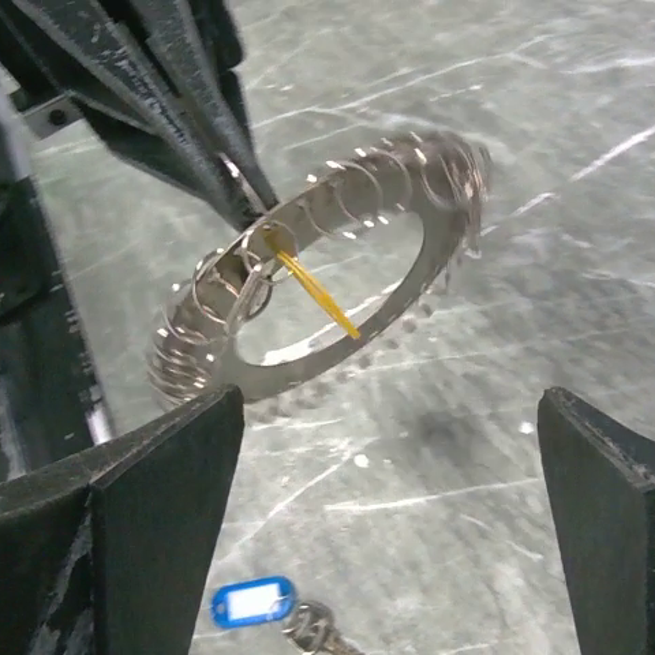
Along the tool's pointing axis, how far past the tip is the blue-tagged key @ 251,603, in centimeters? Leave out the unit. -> 0.8
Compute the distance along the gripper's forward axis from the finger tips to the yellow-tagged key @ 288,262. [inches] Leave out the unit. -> 1.5
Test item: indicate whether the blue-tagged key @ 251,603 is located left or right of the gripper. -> left
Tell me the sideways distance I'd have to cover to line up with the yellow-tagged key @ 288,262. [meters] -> left: 0.030
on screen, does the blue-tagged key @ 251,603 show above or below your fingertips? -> below
